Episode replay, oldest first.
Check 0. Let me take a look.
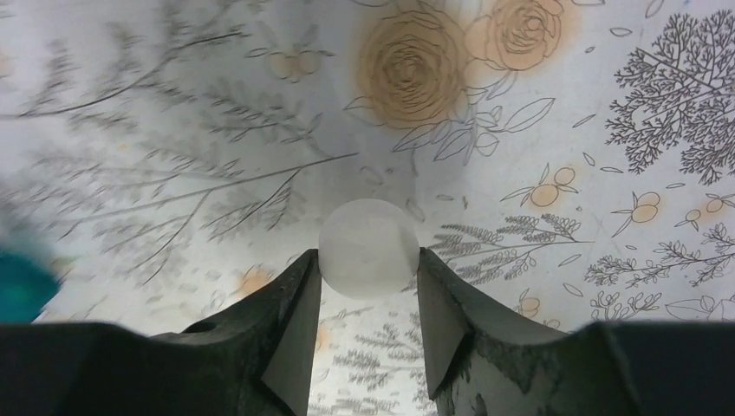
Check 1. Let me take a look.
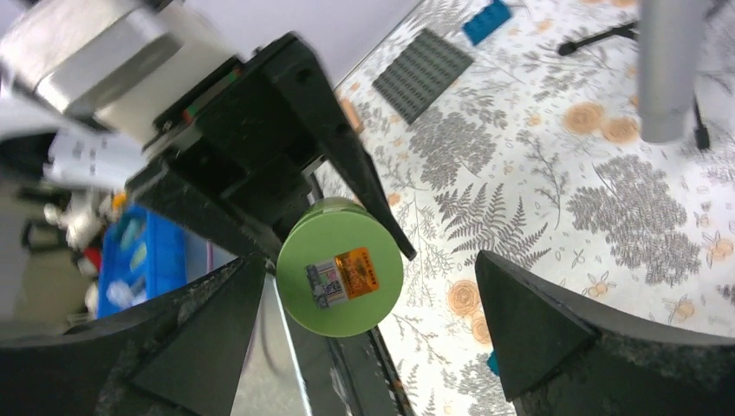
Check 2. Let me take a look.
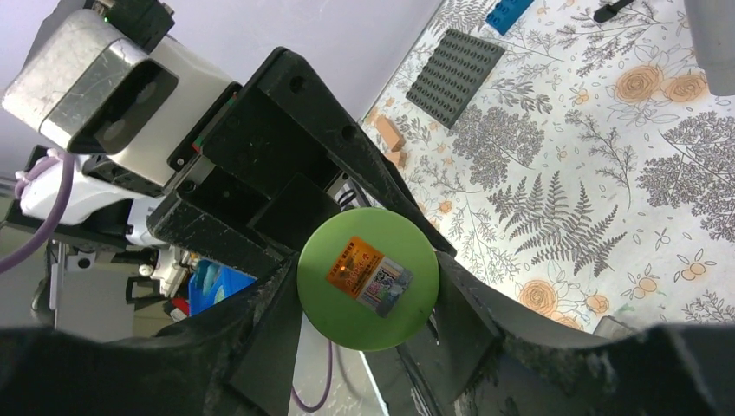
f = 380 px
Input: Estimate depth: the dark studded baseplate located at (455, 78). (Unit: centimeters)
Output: Approx. 55.4cm
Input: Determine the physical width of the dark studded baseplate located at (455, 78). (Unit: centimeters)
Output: Approx. 12.5cm
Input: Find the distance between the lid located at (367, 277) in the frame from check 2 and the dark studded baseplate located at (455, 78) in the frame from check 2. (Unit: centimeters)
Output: Approx. 49.8cm
